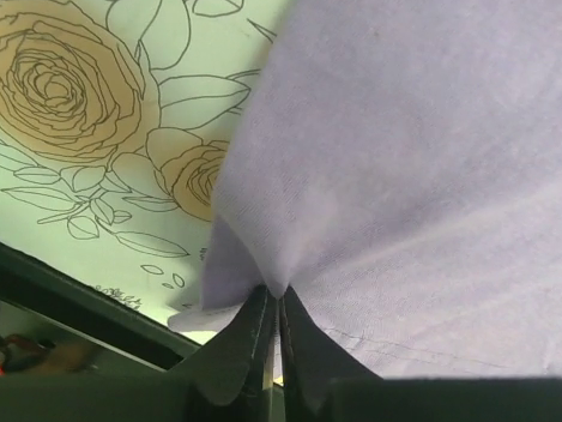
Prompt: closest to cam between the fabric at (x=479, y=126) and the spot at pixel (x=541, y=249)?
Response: the fabric at (x=479, y=126)

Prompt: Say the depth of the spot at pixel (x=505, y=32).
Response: ~9 cm

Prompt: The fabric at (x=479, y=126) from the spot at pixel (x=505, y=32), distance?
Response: ~2 cm

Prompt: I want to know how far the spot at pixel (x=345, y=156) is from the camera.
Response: ~11 cm

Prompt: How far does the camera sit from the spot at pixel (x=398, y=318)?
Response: ~15 cm

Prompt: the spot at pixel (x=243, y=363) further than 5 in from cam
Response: no

